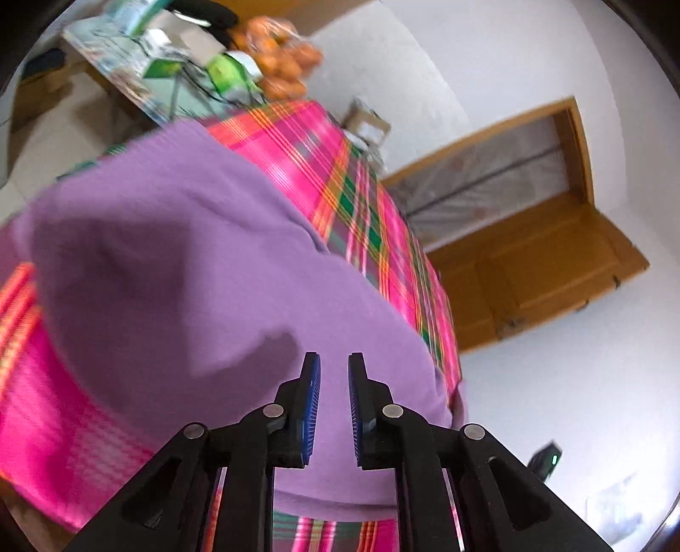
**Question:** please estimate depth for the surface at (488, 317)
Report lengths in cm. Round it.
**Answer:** Close to 132 centimeters.

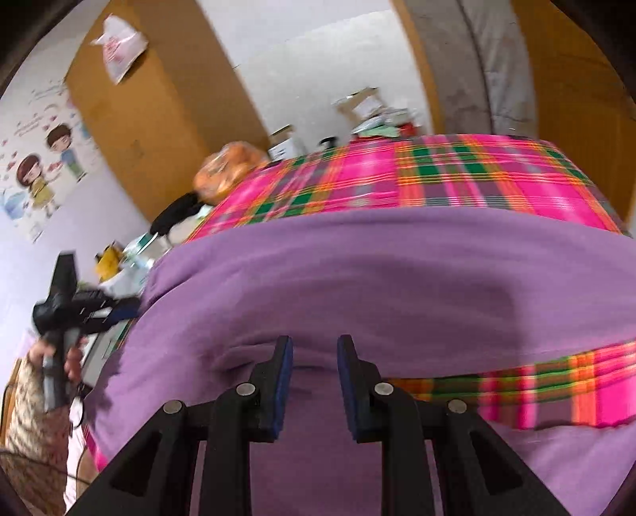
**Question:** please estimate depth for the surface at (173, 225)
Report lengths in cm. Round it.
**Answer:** Close to 76 centimeters.

